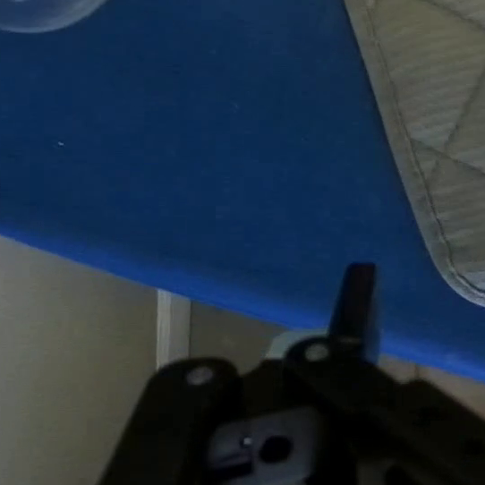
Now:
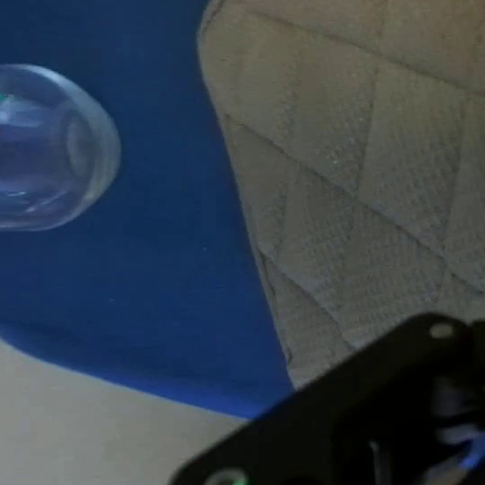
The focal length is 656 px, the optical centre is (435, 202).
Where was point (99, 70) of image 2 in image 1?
out of view
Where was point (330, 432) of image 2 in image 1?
on the gripper
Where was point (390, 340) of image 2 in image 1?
on the gripper
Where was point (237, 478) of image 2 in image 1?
on the gripper
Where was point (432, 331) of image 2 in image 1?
on the gripper
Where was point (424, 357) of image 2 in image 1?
on the gripper
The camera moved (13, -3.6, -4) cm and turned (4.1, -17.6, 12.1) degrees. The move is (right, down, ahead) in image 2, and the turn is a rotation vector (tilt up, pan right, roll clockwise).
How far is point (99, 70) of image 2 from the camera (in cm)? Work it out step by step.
Same point in image 1: out of view, so can't triangulate
Depth: about 38.2 cm
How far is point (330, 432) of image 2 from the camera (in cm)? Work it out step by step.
Same point in image 1: it moves with the camera, so can't triangulate
Depth: about 9.3 cm
